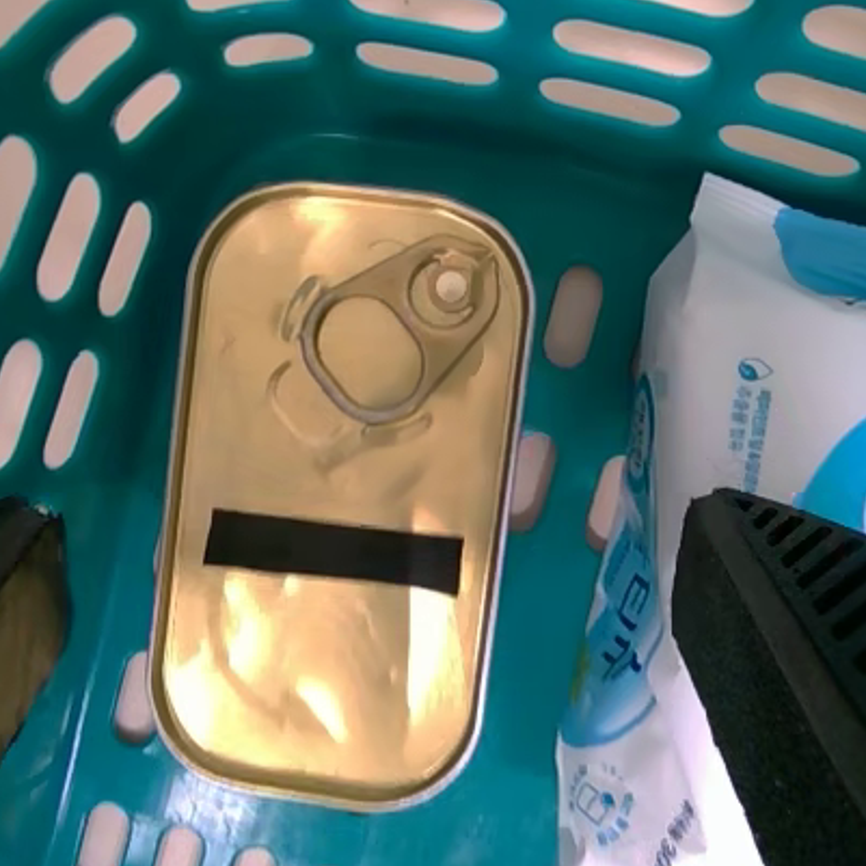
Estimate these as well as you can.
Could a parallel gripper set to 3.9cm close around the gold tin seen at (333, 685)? no
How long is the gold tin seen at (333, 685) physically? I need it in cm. around 10.1cm
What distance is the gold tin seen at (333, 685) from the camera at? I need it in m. around 0.141m
